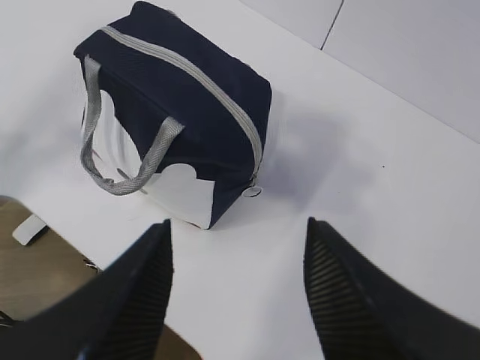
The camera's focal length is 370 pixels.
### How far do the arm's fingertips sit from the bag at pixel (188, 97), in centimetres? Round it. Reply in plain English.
Approximately 26 centimetres.

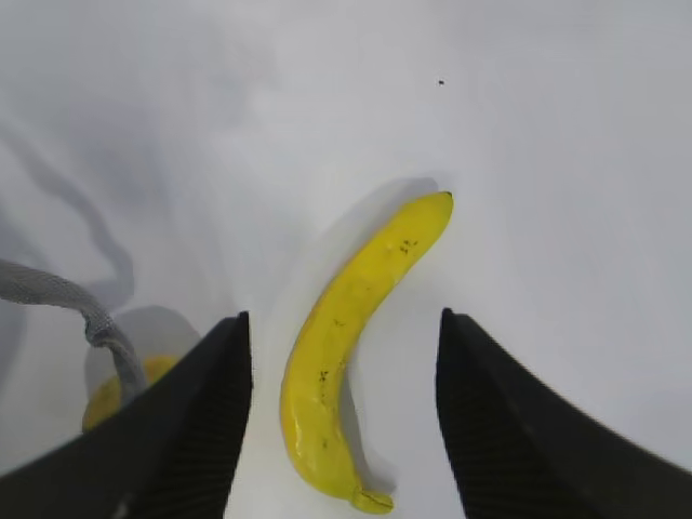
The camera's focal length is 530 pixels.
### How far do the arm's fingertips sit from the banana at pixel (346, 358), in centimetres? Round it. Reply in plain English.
Approximately 21 centimetres.

